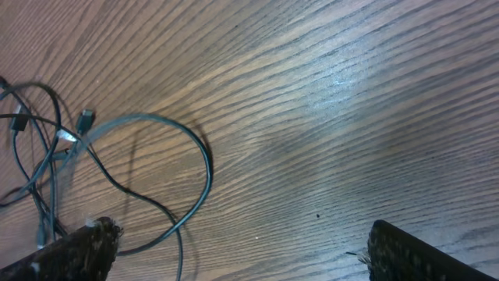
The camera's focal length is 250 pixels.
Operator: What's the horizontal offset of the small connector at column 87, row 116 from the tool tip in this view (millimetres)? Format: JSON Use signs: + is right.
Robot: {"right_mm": -171}
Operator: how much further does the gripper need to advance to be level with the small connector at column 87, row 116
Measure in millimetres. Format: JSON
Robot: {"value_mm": 180}
